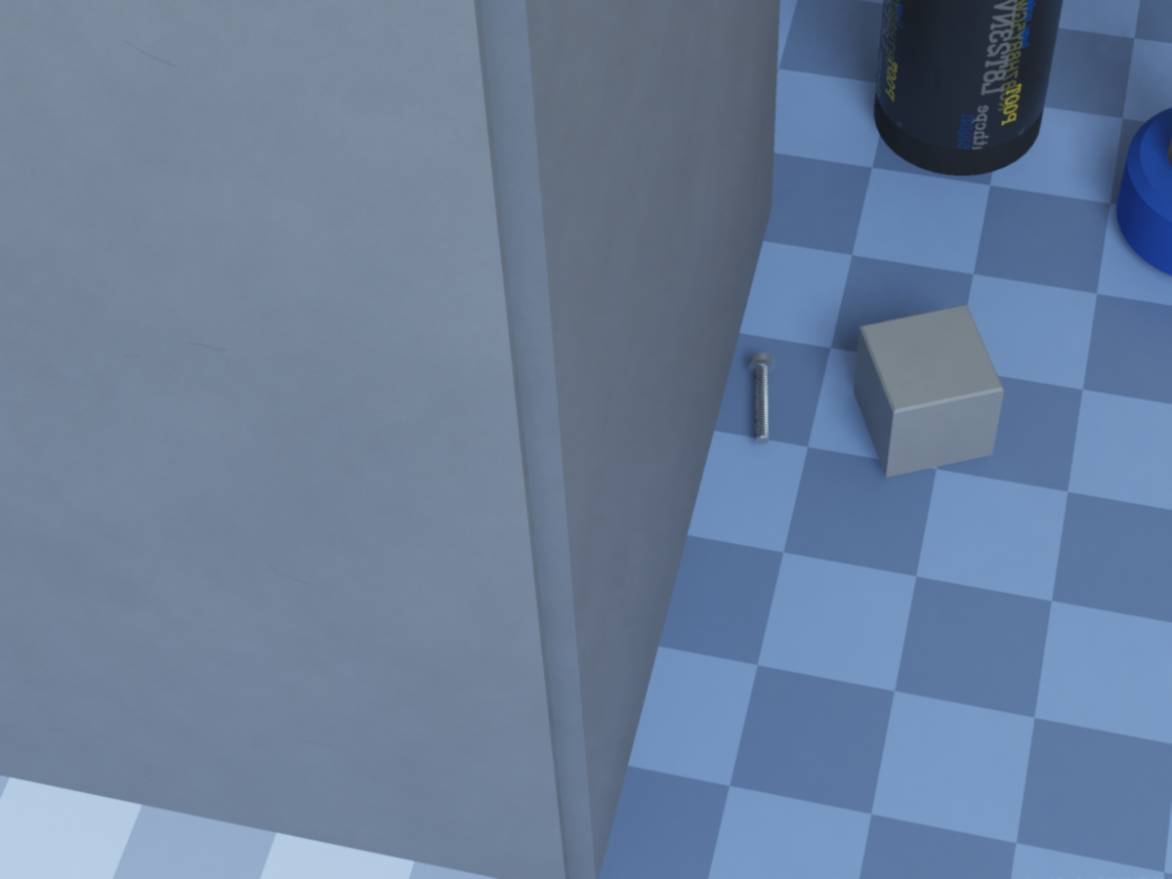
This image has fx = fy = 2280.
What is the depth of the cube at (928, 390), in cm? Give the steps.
Real size ≈ 5.3 cm
Edge pixels: (912, 316), (944, 464)
Size in the image = √((944 − 912)² + (464 − 316)²) = 151 px
Distance from the camera = focal length × real size ÷ size in the image = 2280 × 5.3 ÷ 151 = 80.0 cm
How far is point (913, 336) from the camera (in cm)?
79.0
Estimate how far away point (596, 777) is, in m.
0.673
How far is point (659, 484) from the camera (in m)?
0.700
